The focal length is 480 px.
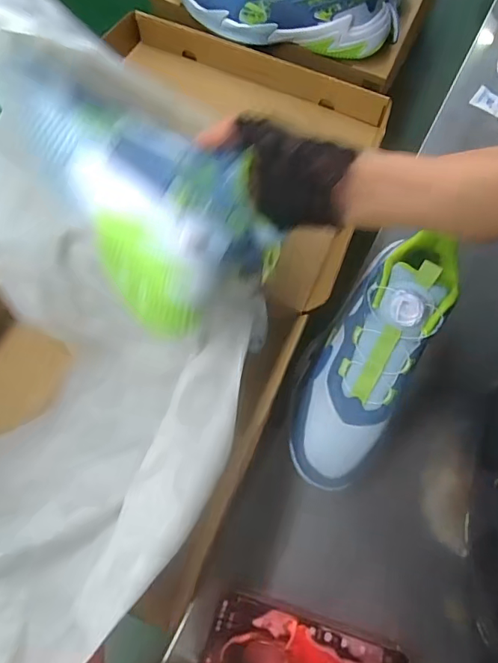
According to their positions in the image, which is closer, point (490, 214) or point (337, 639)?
point (490, 214)

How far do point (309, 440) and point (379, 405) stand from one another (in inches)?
2.71

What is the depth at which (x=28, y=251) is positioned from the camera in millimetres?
433

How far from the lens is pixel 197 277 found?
0.319 metres

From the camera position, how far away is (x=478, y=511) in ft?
1.205

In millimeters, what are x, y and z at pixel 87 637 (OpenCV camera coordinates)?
(-91, 171, 339)

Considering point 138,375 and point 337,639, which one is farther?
point 138,375

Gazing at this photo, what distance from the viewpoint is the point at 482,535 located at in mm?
360

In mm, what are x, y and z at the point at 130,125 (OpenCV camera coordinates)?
(-84, -149, 330)

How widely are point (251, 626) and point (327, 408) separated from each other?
0.179m

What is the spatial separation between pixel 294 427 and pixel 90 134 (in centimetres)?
30.5

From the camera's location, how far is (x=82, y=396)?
517 millimetres

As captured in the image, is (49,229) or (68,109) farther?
(49,229)

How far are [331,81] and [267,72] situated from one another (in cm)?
7.9

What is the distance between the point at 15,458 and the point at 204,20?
490 millimetres

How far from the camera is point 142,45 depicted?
0.545 metres

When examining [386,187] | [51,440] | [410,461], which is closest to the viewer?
[386,187]

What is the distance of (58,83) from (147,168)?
0.267 feet

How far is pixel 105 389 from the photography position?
0.513 meters

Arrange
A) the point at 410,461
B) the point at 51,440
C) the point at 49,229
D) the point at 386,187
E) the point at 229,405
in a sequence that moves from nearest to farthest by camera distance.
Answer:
the point at 386,187 < the point at 229,405 < the point at 49,229 < the point at 51,440 < the point at 410,461

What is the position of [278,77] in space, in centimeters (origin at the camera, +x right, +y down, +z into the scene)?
(3.4, -29.5, 50.5)

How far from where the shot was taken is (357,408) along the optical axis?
43.9cm

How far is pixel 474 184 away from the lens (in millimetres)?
312
